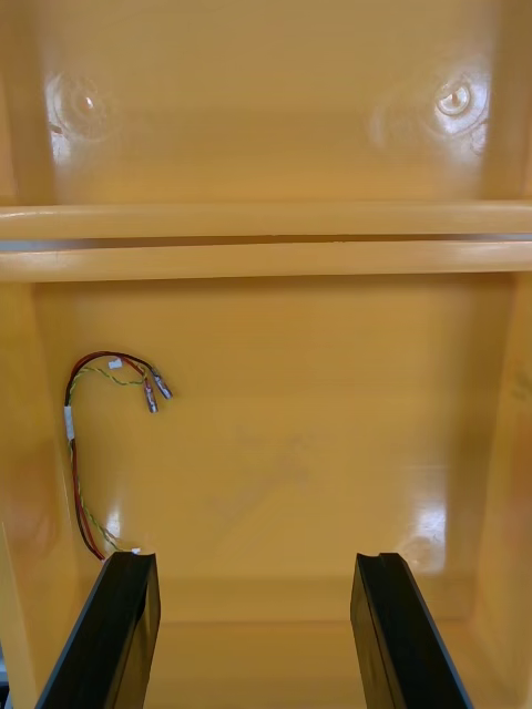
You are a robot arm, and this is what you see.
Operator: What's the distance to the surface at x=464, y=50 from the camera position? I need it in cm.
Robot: About 24.0 cm from the camera.
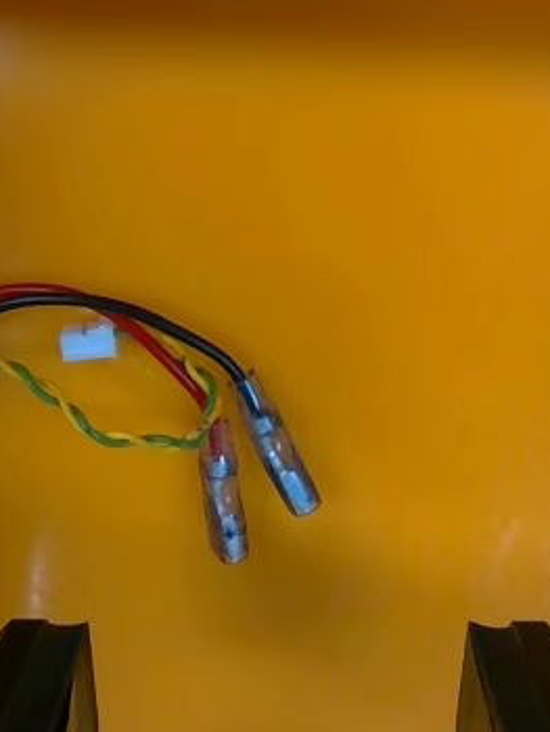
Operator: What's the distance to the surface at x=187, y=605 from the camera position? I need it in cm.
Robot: About 14.6 cm from the camera.
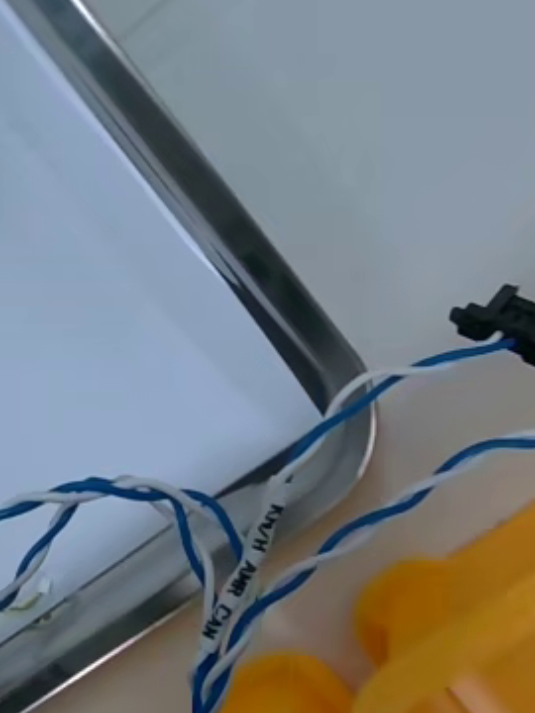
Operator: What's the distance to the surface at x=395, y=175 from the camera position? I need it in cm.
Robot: About 26.8 cm from the camera.
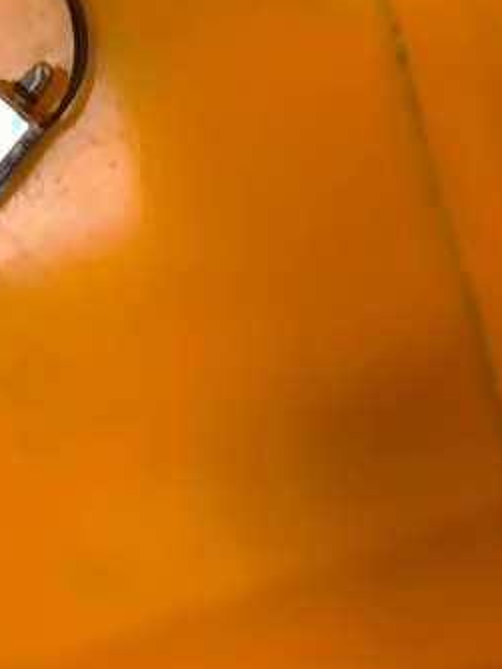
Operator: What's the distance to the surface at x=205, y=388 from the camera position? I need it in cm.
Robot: About 20.1 cm from the camera.
